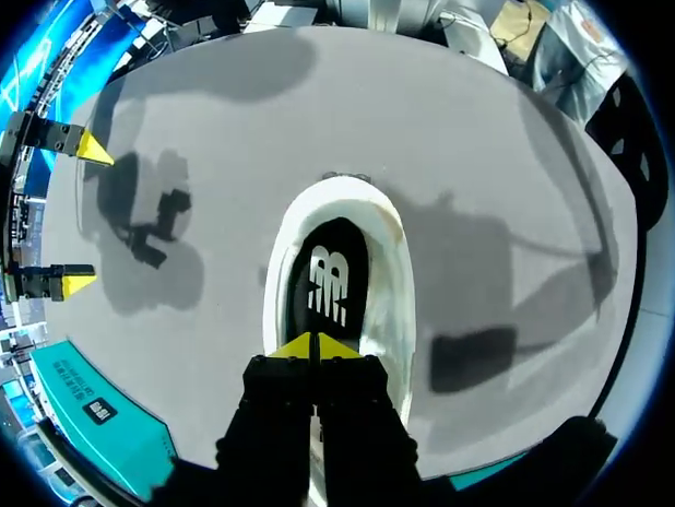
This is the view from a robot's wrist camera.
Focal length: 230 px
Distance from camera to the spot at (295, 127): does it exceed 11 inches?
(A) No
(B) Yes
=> (A) No
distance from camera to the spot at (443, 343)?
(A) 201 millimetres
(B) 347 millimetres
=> (A) 201 millimetres
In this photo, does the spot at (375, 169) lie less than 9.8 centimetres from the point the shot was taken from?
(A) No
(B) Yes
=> (A) No
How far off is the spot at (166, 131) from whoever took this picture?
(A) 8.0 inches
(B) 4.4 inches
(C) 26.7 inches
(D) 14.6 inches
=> (A) 8.0 inches
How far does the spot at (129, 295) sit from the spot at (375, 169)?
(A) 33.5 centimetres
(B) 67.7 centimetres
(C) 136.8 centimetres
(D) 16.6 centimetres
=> (A) 33.5 centimetres
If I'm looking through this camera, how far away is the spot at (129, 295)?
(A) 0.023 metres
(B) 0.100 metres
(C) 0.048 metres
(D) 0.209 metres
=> (D) 0.209 metres
